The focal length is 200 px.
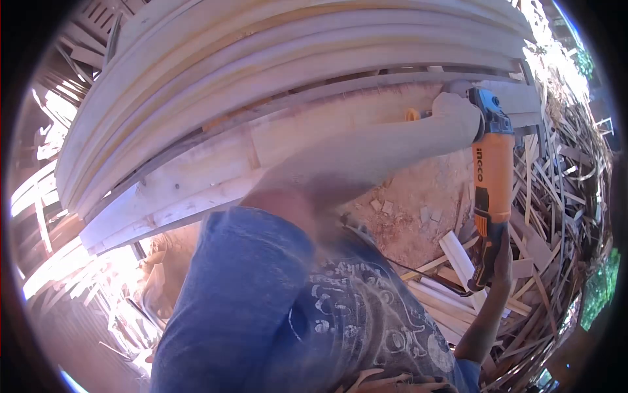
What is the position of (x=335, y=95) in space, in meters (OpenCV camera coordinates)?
(0.030, -0.204, 0.345)

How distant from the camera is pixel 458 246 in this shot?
126.4cm

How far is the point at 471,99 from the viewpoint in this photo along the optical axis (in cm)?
26.9

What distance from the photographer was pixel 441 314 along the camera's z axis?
129.2 centimetres

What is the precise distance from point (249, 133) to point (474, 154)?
44.6 cm

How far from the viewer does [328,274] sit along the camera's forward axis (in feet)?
0.790

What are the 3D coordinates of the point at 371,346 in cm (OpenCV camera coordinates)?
(4.7, 13.0, 14.4)

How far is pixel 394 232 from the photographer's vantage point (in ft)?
4.529

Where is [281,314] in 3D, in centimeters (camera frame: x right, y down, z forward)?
(-2.8, 8.3, 13.1)

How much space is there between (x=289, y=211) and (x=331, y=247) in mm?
185

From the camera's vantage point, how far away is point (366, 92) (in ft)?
1.120

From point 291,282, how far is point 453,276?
1.685 meters

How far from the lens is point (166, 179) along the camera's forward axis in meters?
0.374

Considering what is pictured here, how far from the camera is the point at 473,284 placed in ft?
1.124

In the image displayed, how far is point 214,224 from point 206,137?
0.380 meters

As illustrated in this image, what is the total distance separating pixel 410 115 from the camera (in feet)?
0.852
